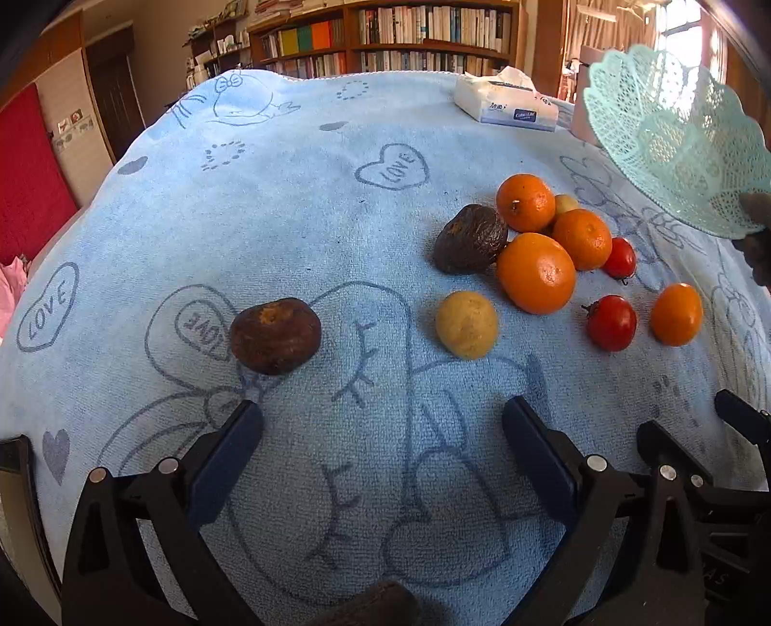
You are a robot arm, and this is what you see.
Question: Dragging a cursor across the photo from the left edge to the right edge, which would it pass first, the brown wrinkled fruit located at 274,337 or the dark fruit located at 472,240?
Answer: the brown wrinkled fruit

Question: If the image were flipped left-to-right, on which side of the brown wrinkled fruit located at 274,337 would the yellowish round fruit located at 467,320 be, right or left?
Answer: left

